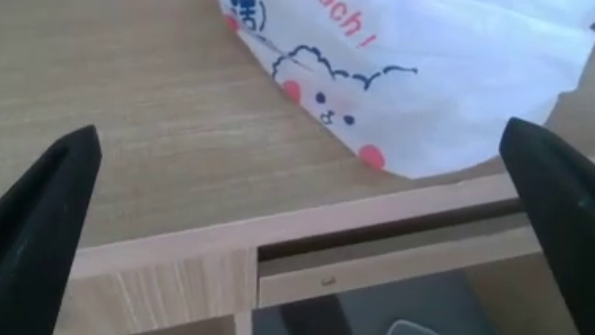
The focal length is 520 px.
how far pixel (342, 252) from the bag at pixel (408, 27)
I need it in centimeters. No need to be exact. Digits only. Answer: 18
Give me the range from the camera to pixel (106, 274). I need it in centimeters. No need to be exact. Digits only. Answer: 31
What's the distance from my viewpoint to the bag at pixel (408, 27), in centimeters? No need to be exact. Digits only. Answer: 28
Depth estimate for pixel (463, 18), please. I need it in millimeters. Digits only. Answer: 271
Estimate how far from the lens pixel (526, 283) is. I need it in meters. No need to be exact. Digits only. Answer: 0.88
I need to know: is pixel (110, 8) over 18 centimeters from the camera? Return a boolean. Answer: true
